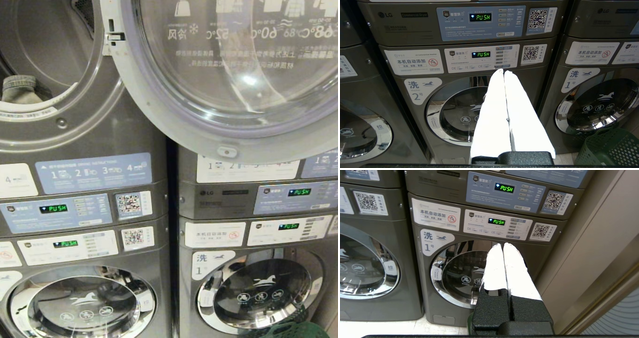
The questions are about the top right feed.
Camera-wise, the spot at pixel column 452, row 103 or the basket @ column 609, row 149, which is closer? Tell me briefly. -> Closer: the spot at pixel column 452, row 103
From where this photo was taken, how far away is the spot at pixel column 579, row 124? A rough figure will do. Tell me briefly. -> 97cm.
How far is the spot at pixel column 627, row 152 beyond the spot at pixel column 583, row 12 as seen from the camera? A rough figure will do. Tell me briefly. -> The spot at pixel column 627, row 152 sits 54cm further back.
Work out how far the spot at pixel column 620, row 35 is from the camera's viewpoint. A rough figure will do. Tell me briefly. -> Looks like 58cm.
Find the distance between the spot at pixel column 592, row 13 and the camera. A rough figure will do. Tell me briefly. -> Roughly 53cm.
